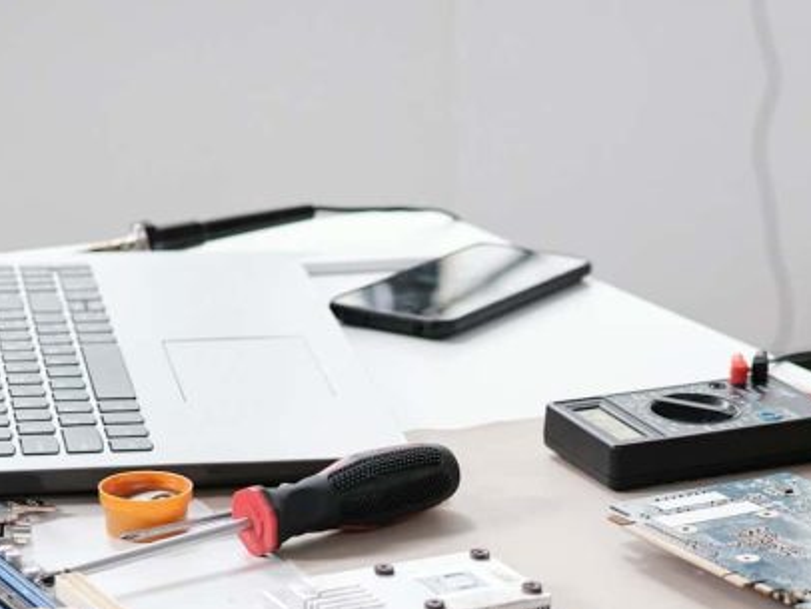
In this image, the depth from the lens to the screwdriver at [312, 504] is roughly 109.9 cm.
